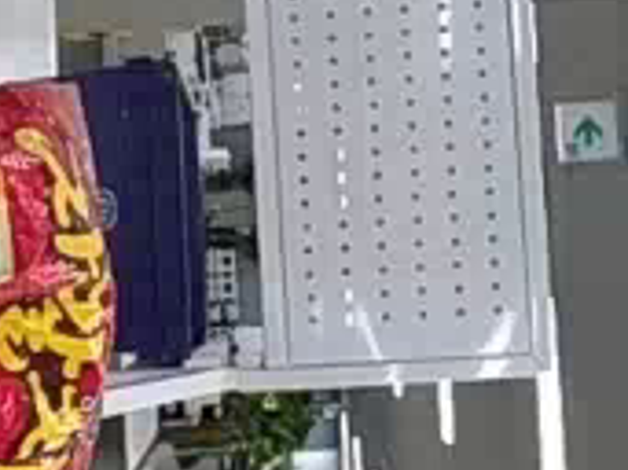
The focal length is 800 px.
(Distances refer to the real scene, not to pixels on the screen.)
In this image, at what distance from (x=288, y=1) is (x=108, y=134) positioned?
91.0 centimetres

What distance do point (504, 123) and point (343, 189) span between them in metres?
0.12

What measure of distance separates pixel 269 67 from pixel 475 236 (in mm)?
180

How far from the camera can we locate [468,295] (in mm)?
557

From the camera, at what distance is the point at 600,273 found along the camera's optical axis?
3320 millimetres

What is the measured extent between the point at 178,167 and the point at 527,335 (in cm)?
93.8

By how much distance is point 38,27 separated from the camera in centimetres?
169.4

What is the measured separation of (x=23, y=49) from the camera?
156.4cm

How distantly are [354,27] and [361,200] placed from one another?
118 mm

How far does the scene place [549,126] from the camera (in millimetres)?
3265

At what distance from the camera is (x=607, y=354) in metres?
3.52

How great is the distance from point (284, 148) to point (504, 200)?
15.1cm

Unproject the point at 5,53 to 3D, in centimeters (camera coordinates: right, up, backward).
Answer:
(-59.0, 34.9, -145.8)

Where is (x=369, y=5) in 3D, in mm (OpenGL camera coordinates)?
(35, 157, -559)

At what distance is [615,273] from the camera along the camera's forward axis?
3325 millimetres

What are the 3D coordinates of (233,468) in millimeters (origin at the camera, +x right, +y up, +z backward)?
(-932, -2638, -8934)

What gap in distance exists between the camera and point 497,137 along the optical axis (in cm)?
56.2

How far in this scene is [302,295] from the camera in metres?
0.55
